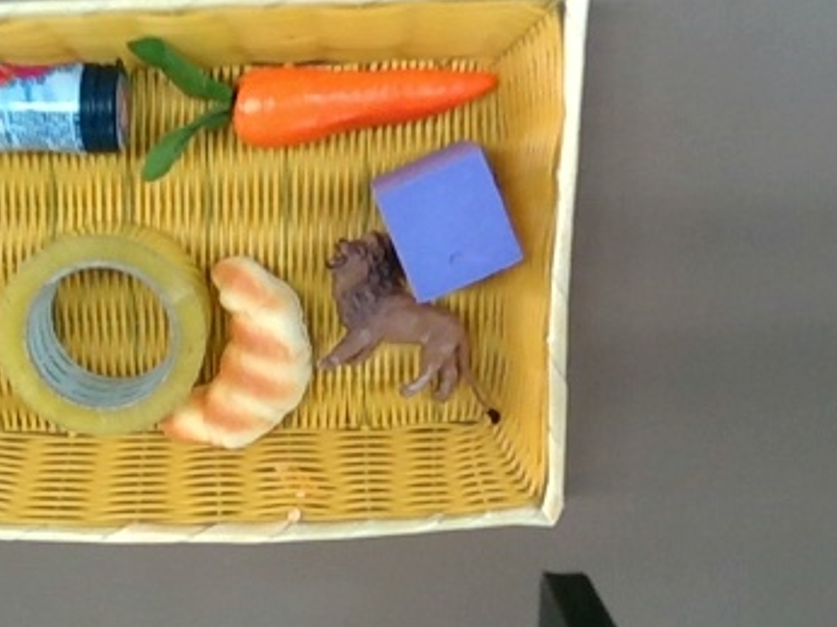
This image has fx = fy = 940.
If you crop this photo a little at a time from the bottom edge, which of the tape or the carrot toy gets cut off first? the tape
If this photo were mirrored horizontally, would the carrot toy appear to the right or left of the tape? left
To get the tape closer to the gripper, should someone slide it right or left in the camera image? right
